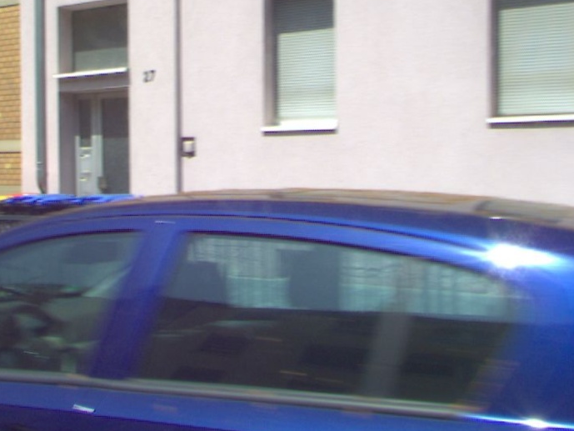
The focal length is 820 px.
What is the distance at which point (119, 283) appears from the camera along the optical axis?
3590 millimetres

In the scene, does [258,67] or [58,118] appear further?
[58,118]

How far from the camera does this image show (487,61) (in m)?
8.27

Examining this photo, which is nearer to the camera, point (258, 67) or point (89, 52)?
point (258, 67)

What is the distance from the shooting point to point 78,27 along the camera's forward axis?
35.3 ft

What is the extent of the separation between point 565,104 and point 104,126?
18.3ft

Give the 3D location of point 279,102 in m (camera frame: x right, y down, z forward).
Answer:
(-0.10, -1.27, 9.56)

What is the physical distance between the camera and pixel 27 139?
10755 mm

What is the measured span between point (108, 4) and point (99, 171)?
2103 millimetres

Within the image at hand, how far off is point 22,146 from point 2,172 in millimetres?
545

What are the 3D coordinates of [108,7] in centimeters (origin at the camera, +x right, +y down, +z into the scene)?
(-233, -260, 1039)

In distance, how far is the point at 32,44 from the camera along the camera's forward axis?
10.6m

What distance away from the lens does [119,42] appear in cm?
1034

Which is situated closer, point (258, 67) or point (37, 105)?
point (258, 67)

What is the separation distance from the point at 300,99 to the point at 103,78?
258cm

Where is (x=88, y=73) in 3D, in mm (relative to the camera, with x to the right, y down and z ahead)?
(-2639, -1811, 10584)

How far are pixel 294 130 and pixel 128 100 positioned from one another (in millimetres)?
2523

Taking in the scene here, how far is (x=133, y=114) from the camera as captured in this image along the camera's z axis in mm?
9989

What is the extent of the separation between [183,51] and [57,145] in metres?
2.23

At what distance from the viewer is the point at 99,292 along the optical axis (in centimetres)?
361

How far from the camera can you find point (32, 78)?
35.0ft
